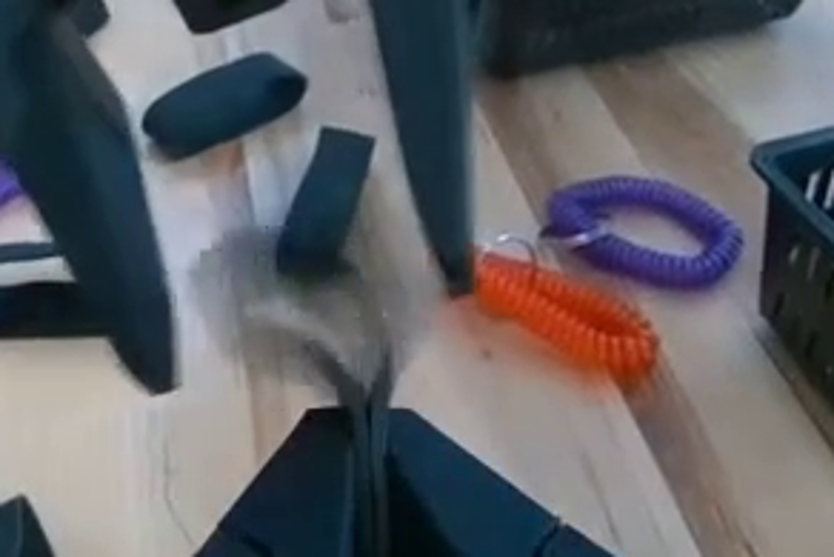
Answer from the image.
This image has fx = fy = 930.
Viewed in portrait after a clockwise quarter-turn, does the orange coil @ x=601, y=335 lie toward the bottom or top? Bottom
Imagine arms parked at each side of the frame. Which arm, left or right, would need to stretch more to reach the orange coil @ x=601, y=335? Left
